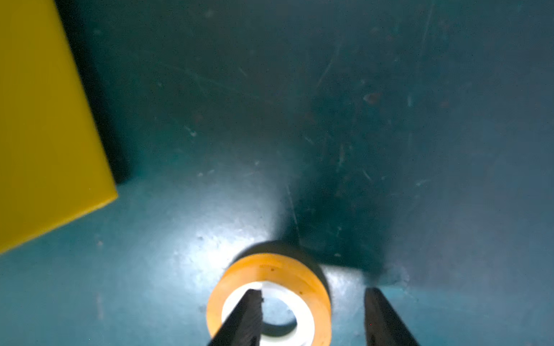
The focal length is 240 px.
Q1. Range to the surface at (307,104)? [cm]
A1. ~8.8 centimeters

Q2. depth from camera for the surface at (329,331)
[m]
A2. ~0.100 meters

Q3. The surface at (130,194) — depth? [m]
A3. ~0.112 meters

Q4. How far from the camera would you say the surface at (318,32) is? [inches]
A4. ~3.2 inches

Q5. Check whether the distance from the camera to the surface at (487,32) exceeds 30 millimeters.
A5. Yes

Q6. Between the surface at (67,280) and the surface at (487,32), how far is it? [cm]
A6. ~20.2 centimeters

